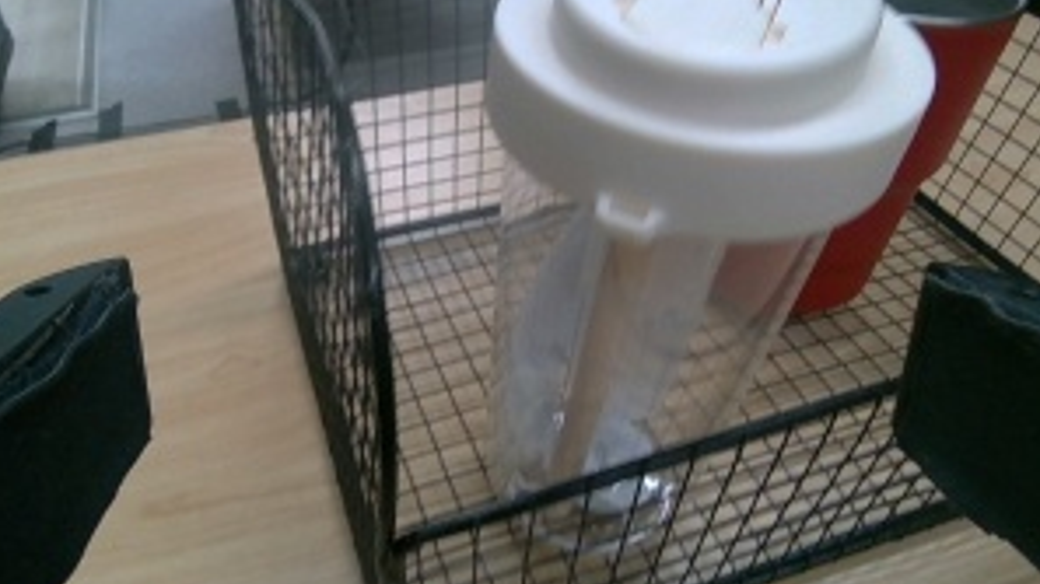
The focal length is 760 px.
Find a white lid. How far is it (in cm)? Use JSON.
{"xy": [712, 75], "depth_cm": 12.6}
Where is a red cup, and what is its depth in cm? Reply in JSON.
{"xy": [957, 1], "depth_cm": 27.5}
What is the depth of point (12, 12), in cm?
205.8
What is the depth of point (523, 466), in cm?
20.2
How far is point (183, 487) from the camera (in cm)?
27.3
